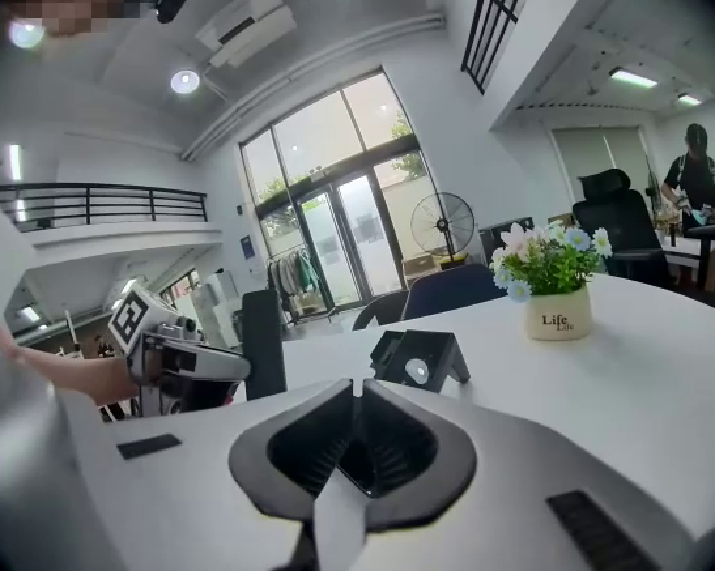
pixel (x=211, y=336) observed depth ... 4.14 m.
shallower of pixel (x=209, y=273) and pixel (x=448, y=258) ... Pixel (x=448, y=258).
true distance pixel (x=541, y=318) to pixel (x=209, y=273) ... 5.69 m.
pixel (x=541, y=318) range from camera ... 0.24 m.
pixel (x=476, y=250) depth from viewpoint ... 2.76 m.
